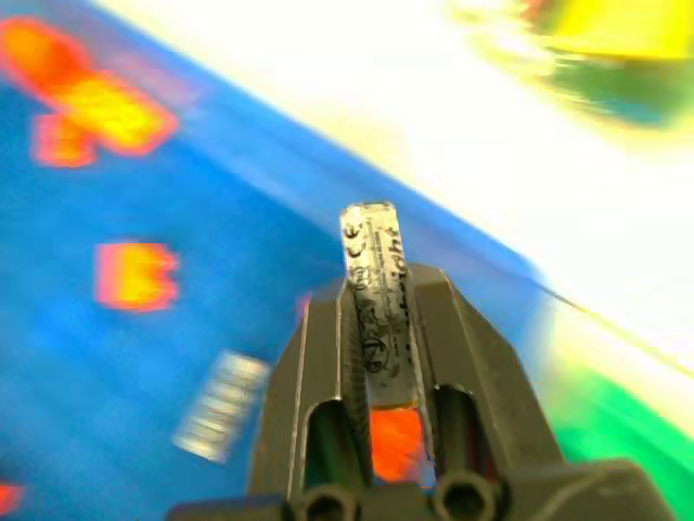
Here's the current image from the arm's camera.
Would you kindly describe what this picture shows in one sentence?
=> A dark gripper holds a small silvery rectangular piece with black printed markings above a blurry blue surface scattered with red, orange and yellow objects, beside a bright white area.
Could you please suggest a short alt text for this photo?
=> Gripper holding a small silvery printed piece
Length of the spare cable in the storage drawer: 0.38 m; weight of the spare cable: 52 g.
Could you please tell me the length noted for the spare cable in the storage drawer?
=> The spare cable is noted as 0.38 m long.
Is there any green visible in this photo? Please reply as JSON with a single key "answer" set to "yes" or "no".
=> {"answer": "yes"}
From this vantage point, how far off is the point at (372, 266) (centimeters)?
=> 9.9
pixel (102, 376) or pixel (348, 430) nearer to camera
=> pixel (348, 430)
